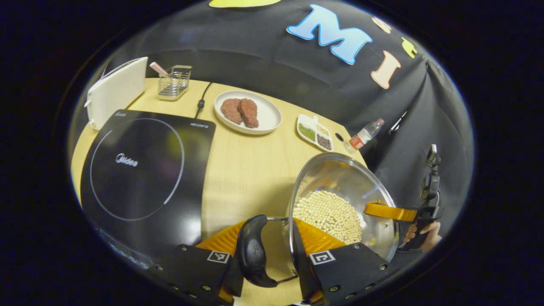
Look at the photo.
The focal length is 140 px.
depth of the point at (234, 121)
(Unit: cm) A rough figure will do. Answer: About 34 centimeters.
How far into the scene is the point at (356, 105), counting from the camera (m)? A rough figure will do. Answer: About 0.68 meters.
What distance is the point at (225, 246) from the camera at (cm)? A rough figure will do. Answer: About 8 centimeters.
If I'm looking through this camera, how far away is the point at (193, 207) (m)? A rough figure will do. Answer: About 0.15 meters.
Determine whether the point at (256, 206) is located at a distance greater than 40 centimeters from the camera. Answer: No.
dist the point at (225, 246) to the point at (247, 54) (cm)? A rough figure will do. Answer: About 65 centimeters.
